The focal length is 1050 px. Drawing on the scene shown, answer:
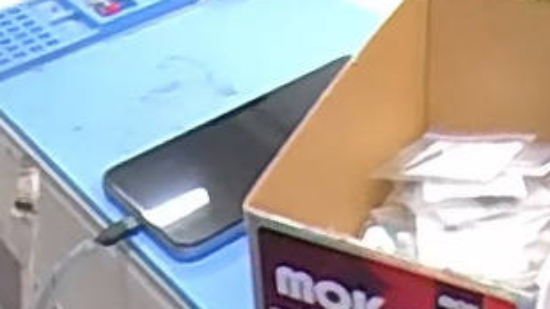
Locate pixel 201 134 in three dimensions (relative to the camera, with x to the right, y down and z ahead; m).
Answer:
(-0.038, -0.011, 0.544)

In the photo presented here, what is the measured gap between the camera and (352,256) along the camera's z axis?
1.079 ft

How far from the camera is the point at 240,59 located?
589mm

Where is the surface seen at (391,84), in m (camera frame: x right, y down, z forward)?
(0.048, -0.029, 0.443)

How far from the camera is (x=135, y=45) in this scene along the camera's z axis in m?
0.607

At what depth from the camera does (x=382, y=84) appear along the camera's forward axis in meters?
0.437

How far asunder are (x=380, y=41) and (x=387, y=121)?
4.9cm

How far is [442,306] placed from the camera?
0.322m

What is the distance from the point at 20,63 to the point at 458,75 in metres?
0.260

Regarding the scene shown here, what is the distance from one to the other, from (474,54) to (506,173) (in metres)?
0.057

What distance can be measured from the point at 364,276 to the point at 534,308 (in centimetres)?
5.2

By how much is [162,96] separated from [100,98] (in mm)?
34

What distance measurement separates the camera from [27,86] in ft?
1.926

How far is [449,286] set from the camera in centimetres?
31.8

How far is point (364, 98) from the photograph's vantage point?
43.6cm

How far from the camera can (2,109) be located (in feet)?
1.864

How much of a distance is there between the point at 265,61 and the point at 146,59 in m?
0.069

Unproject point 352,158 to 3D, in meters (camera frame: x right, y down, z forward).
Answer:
(0.034, 0.002, 0.466)
